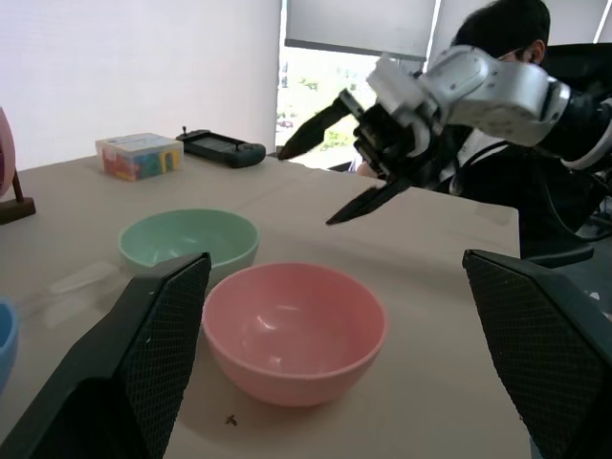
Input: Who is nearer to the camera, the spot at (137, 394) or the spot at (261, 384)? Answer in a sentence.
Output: In this photo, of the spot at (137, 394) and the spot at (261, 384), the one closer to the camera is the spot at (137, 394).
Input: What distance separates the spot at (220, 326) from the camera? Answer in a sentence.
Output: The z-distance from the camera to the spot at (220, 326) is 11.4 inches.
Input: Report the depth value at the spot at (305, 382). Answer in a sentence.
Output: Along the camera's viewing axis, the spot at (305, 382) is 8.7 inches out.
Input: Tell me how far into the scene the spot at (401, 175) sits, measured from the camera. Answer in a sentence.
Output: The estimated depth of the spot at (401, 175) from the camera is 12.8 inches.
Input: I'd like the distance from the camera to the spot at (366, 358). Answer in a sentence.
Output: The spot at (366, 358) is at a depth of 9.1 inches.
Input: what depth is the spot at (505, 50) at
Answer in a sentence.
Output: The spot at (505, 50) has a depth from the camera of 32.9 inches.
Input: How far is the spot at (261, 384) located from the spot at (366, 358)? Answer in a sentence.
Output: Measured point to point, the spot at (261, 384) and the spot at (366, 358) are 2.6 inches apart.
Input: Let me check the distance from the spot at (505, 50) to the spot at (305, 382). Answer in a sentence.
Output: The straight-line distance between the spot at (505, 50) and the spot at (305, 382) is 35.7 inches.
